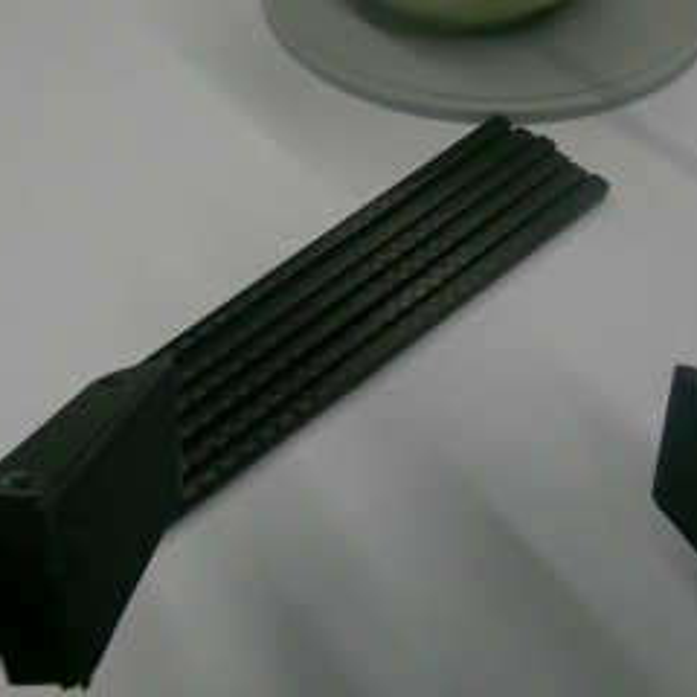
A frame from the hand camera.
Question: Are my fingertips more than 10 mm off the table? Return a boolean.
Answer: True.

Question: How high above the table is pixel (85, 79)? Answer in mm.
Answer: 0 mm.

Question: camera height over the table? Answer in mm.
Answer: 129 mm.

